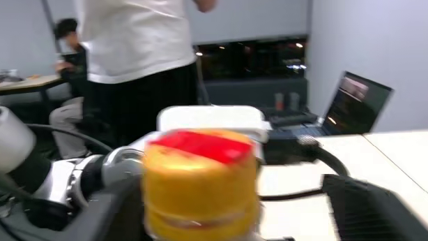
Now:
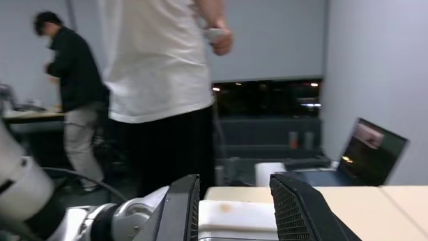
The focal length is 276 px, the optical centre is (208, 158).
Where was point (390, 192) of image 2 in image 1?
[374, 137]
